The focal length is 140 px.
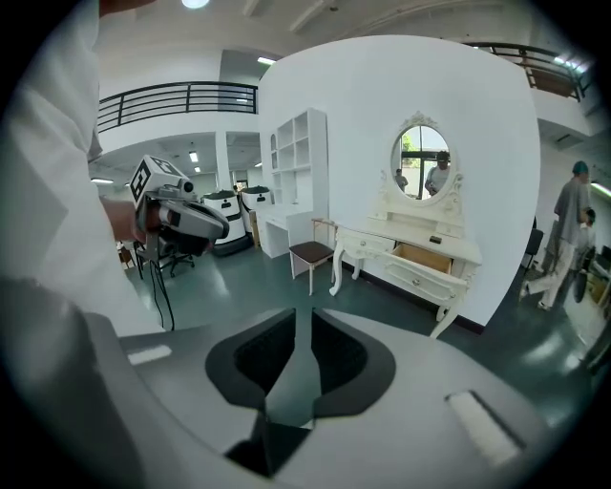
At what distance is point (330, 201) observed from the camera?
69.15 inches

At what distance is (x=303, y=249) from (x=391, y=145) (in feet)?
4.14

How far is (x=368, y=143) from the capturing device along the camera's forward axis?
112.6cm

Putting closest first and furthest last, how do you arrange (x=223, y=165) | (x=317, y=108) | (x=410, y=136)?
(x=410, y=136) < (x=317, y=108) < (x=223, y=165)

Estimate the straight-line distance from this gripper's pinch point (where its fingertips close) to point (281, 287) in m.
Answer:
1.57

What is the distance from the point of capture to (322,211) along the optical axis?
1.75 m

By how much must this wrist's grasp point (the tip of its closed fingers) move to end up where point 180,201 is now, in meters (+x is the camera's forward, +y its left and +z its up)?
(0.068, 0.182, 0.115)

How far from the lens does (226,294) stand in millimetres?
1485

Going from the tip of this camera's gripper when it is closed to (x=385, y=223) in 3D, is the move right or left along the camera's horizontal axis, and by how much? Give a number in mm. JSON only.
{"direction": "right", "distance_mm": 620}

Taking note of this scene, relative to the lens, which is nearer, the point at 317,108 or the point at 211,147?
the point at 317,108

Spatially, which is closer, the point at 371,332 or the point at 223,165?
the point at 371,332

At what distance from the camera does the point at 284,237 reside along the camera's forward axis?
2240 mm

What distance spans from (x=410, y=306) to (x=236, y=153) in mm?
5039

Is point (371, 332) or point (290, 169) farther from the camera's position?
point (290, 169)

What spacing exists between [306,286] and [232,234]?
164.2cm

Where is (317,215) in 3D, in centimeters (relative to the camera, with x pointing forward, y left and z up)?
(171.2, -14.5, 31.5)

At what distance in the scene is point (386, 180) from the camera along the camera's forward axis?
3.571 feet

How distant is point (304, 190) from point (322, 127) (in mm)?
868

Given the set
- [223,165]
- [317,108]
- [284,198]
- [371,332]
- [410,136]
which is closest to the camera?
[371,332]

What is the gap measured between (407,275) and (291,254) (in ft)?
3.90

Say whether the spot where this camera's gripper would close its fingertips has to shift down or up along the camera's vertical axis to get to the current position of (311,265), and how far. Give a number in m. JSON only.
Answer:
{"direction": "down", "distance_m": 0.174}

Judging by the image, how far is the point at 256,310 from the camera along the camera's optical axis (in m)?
1.28

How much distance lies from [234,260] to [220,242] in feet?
1.38

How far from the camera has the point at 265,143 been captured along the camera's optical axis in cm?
253.0

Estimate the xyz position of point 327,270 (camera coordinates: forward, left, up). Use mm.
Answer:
(1827, -291, -379)

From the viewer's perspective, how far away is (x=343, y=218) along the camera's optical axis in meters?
1.65

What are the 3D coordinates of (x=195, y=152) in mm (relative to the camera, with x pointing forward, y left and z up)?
(3198, 3217, 2606)
